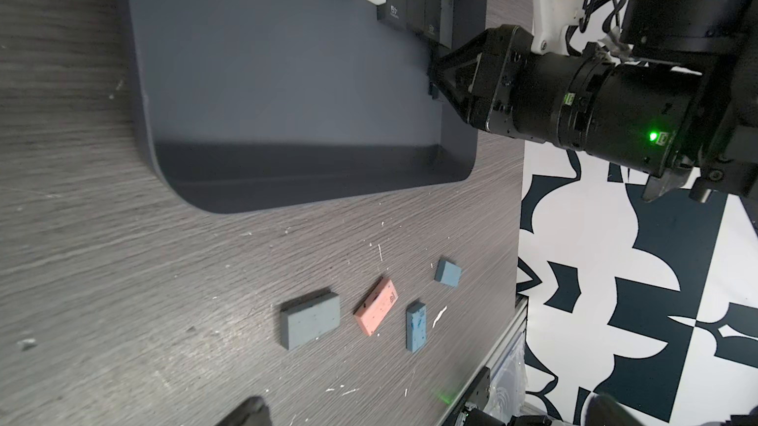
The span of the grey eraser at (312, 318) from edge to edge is 2.8 cm.
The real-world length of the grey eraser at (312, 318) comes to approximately 4.6 cm.
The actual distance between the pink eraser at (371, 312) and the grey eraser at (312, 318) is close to 6.5 cm.
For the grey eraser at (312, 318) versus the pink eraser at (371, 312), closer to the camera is the grey eraser.
